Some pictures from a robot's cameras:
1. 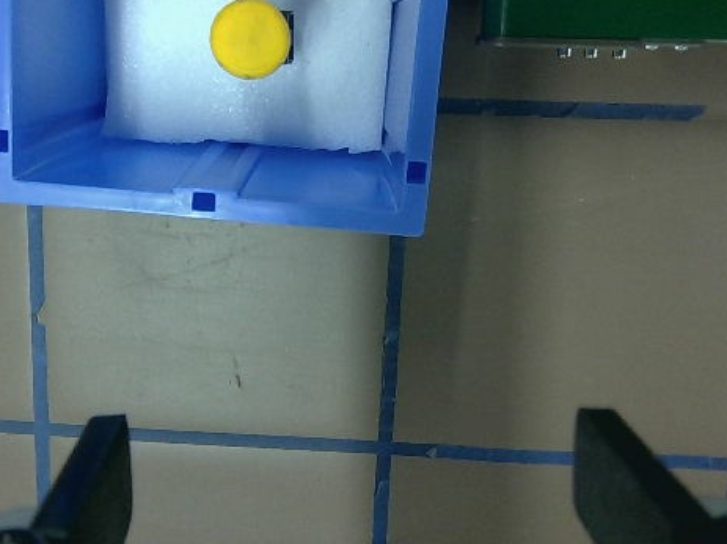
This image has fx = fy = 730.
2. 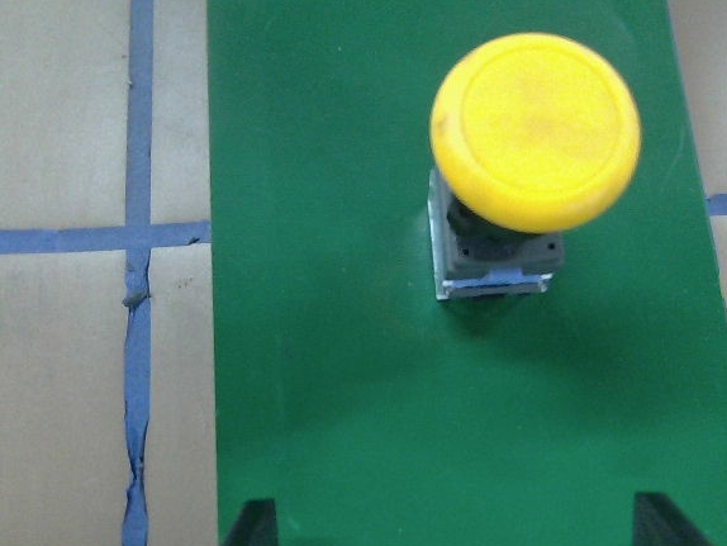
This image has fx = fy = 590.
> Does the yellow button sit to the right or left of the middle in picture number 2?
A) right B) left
A
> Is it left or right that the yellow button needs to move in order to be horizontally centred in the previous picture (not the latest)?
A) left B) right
B
